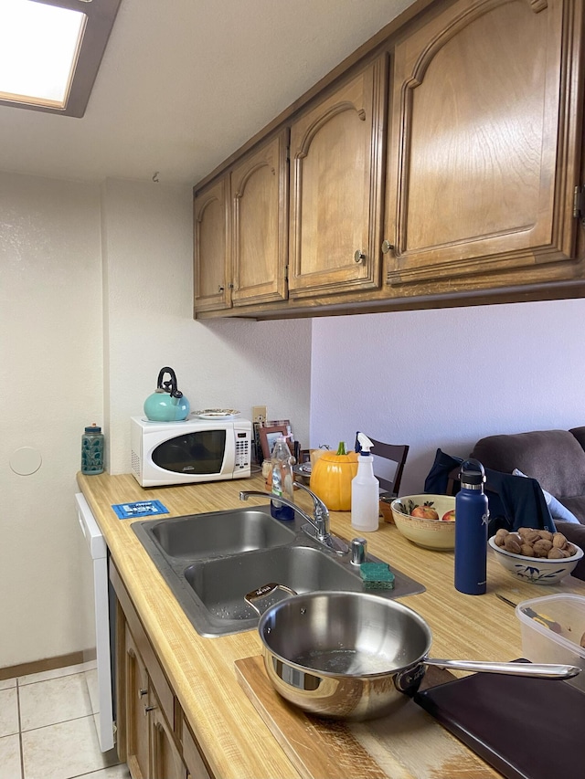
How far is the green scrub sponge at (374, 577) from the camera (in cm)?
134.4
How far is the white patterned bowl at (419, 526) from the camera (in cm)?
157.4
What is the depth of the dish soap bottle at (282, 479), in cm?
199.3
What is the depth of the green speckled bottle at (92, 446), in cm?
248.0
